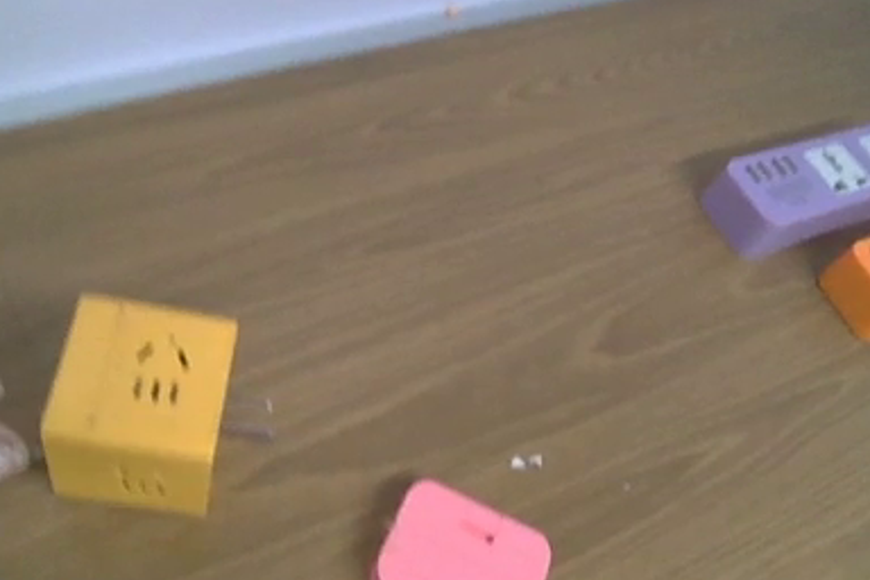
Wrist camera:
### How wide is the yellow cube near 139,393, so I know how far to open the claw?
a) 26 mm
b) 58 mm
b

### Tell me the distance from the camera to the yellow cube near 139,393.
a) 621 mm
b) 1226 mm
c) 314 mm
c

